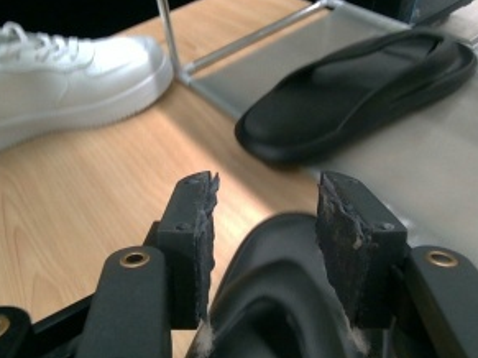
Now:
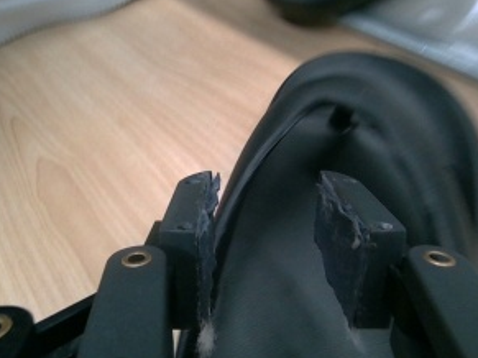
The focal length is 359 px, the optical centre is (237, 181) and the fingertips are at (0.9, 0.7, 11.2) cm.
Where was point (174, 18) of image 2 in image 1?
[166, 140]
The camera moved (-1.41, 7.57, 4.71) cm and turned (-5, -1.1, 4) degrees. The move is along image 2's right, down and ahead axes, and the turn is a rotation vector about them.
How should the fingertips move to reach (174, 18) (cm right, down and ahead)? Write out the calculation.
Same point in image 1: (166, 140)
Lens distortion: small
Without the rotation = (166, 140) rotated by (5, 1.1, -4) degrees = (168, 113)
Disparity in y = 113 - 18 = 95 px
Pixels from centre = 113 - 181 = -68 px
Depth = (focal length × move down - pixels from centre × move ahead) / disparity = (359 × 7.57 - (-68) × 4.71) / 95 = (2717.63 - (-320.28)) / 95 = 3037.91 / 95 = 32.0 cm
Right of the camera ≈ -5.6 cm
Down from the camera ≈ -14.7 cm
Offset = (right, down, depth) - fingertips = (-5.6, -14.7, 32.0) - (0.9, 0.7, 11.2) = (-6.5, -15.4, 20.8) cm
Is that point where the fingertips would close? no
